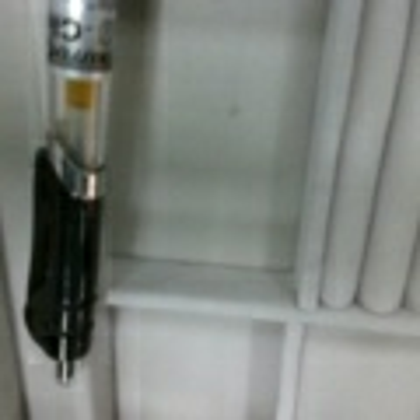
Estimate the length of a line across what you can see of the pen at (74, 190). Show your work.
Physical size ≈ 1.4 cm
Edge pixels: (37, 188), (104, 193)
Apparent size = sqrt((104 - 37)^2 + (193 - 188)^2) = 67 px
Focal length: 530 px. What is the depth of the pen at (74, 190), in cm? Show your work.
Depth = focal length * physical size / apparent size = 530 * 1.4 / 67 = 11.1 cm
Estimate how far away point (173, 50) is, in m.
0.120
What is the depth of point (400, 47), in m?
0.102
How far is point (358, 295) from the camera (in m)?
0.128
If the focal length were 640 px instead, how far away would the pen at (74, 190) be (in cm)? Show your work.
Depth = focal length * physical size / apparent size = 640 * 1.4 / 67 = 13.4 cm
